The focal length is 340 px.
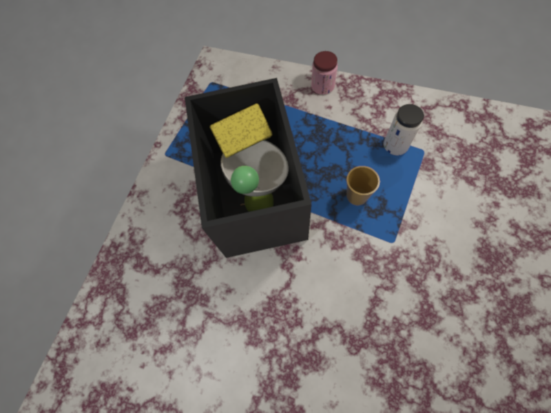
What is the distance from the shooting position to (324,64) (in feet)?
2.903

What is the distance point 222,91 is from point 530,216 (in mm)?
762

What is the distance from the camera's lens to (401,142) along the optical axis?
0.824 meters

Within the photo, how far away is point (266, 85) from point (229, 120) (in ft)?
0.359

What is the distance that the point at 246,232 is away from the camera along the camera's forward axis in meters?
0.673

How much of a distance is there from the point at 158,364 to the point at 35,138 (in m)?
1.744

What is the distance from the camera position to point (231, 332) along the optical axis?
74.5 cm

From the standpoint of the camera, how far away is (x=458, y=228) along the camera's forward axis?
801 millimetres

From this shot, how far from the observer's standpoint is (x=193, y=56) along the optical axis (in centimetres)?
205.6

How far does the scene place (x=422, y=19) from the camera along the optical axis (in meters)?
2.055

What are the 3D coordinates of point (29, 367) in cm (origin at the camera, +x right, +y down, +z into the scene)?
(-103.5, 67.8, 144.2)

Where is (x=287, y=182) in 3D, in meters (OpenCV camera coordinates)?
(0.031, -0.060, 0.871)

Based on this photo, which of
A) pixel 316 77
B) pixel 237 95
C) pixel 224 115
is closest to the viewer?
pixel 237 95

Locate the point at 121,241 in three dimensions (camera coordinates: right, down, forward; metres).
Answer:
(-0.379, 0.086, 0.842)

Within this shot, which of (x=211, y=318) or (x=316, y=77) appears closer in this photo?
(x=211, y=318)

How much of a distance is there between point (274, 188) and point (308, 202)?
13.6 cm

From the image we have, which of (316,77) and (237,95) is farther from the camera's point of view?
(316,77)

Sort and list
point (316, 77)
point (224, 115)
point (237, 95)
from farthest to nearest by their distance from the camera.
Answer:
1. point (316, 77)
2. point (224, 115)
3. point (237, 95)

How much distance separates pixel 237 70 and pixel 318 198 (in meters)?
0.482

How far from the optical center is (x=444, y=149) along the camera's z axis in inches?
34.75

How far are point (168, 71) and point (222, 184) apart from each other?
1.454m

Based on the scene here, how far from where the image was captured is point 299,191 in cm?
67.0
